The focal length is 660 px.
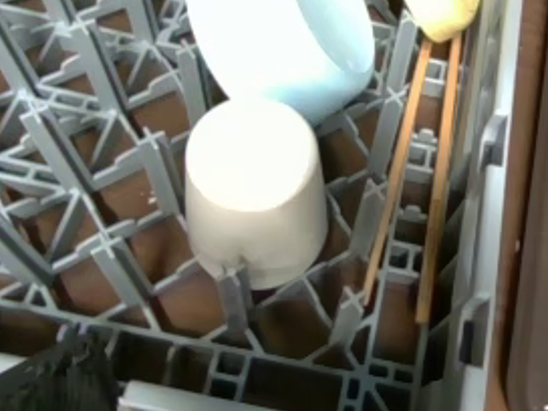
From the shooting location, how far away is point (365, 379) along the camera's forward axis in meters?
0.35

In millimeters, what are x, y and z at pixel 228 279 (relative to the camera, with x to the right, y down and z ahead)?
(-19, 33, 313)

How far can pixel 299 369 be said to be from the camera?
0.35 meters

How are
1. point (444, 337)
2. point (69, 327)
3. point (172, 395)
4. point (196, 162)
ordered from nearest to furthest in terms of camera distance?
point (172, 395), point (196, 162), point (444, 337), point (69, 327)

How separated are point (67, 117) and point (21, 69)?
0.119 ft

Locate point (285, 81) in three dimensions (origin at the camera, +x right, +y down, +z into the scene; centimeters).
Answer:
(0.6, -6.1, 32.6)

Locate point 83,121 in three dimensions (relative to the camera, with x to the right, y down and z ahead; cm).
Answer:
(-11.0, -5.1, 41.6)

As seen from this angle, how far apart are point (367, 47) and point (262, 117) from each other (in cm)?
10.1

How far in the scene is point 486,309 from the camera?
278 millimetres

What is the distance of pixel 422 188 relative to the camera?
1.311ft

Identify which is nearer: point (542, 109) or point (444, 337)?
point (444, 337)

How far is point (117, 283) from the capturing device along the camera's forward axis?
335 mm

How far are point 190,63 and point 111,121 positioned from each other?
0.09 meters

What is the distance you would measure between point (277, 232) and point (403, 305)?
10.6 cm

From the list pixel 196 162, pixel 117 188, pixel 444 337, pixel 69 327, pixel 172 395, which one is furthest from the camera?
pixel 117 188

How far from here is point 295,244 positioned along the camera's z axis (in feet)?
1.07

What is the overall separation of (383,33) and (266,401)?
247 mm

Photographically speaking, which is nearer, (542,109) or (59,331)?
(59,331)

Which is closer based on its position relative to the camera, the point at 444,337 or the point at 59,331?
the point at 444,337

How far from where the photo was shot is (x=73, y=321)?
1.197ft

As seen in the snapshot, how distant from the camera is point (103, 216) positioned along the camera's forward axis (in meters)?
0.40

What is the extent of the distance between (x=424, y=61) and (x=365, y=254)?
14.1 cm

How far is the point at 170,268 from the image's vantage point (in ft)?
1.27
